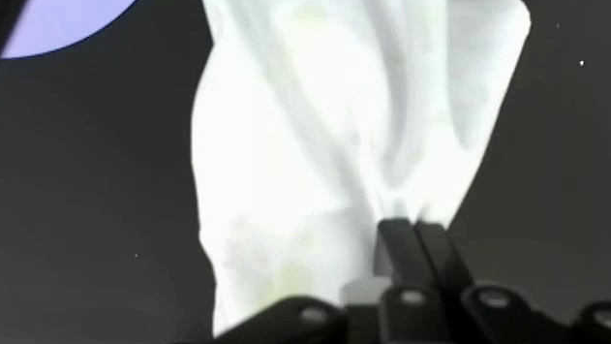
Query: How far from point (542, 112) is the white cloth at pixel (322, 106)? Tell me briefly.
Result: 315 millimetres or so.
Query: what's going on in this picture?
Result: a black gripper is at a crumpled white cloth on a dark surface, with part of a pale purple object in the top left corner.
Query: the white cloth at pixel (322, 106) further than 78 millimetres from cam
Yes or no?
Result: yes
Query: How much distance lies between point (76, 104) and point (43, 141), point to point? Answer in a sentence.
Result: That's roughly 38 millimetres.
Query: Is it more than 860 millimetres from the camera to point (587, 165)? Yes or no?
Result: no
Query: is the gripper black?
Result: yes, it's black
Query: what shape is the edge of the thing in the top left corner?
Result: it has a smooth, rounded edge, like part of a circle.
